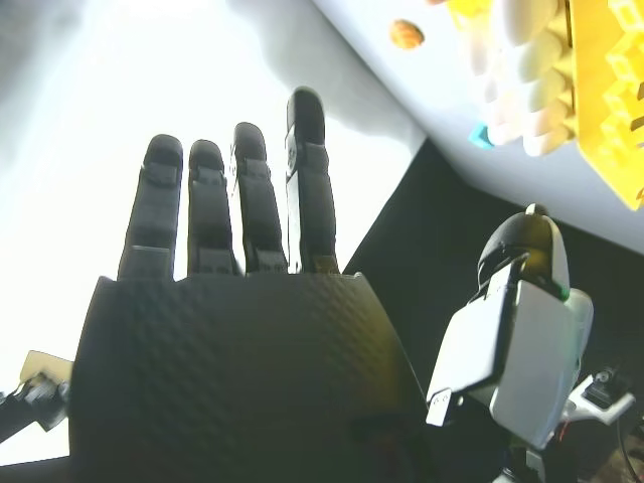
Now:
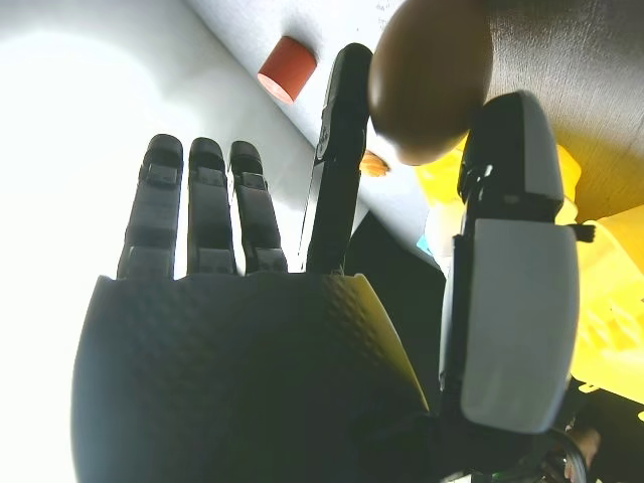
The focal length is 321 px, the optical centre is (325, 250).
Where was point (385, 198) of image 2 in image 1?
[432, 98]
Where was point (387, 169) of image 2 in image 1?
[422, 38]
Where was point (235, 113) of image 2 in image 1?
[289, 24]
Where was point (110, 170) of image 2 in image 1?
[197, 69]
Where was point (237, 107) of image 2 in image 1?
[290, 18]
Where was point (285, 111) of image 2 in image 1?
[333, 22]
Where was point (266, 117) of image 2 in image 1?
[315, 29]
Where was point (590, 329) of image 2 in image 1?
[616, 87]
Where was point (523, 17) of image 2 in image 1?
out of view
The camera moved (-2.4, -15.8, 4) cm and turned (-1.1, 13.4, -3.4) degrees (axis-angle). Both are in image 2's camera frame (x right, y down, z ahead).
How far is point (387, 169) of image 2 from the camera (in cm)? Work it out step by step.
Same point in image 1: (422, 38)
Lens distortion: too large to triangulate
Depth by eye ≈ 32.0 cm
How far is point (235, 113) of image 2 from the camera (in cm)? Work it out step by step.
Same point in image 1: (289, 24)
Lens distortion: too large to triangulate
Depth by eye ≈ 33.6 cm
